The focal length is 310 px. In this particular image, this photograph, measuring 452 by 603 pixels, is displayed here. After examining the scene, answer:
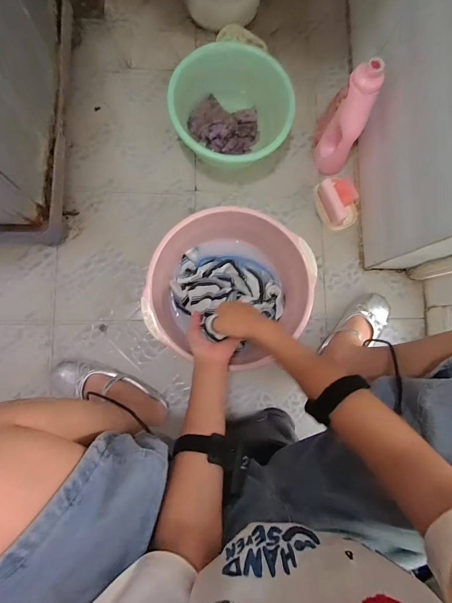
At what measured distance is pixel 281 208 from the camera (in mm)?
756

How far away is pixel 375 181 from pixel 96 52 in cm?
73.4

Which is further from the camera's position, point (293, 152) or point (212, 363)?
point (293, 152)

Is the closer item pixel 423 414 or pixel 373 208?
pixel 423 414

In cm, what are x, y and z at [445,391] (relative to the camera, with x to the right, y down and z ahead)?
(22.9, 9.3, 32.4)

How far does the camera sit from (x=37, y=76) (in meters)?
0.556

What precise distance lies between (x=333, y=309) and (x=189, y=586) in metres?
0.605

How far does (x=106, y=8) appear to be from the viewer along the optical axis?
76.7 centimetres

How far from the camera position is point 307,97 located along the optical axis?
0.792 metres

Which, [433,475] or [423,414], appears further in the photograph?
[423,414]

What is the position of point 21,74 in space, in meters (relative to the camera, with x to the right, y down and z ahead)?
(-0.336, -0.373, 0.510)

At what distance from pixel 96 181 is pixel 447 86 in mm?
680

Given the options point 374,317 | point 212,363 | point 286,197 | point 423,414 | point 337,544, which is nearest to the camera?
point 337,544

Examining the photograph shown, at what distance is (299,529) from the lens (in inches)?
11.50

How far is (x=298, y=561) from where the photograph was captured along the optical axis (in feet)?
0.858

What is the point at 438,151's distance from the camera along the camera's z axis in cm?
51.4

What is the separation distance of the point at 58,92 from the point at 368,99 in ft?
2.042

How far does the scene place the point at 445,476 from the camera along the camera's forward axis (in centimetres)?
26.9

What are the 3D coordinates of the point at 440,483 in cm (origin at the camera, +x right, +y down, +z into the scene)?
(18.5, 15.7, 26.8)

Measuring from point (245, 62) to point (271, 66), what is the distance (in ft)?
0.208

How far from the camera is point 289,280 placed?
67.0cm

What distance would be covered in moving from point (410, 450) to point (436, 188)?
0.446 meters

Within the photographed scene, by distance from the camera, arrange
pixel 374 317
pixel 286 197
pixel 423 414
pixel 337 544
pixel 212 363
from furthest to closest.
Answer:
pixel 286 197 > pixel 374 317 > pixel 212 363 > pixel 423 414 > pixel 337 544
